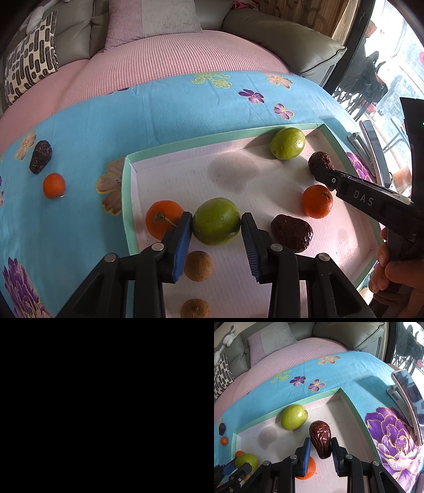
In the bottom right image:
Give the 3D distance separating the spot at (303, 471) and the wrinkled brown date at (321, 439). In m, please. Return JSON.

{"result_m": 0.052}

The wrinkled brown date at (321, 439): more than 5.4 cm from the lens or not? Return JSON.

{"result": true}

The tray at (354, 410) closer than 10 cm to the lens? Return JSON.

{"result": false}

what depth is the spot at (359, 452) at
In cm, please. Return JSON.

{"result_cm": 11.6}

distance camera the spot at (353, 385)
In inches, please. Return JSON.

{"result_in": 7.6}

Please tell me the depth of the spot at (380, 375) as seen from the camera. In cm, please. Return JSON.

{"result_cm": 20.2}

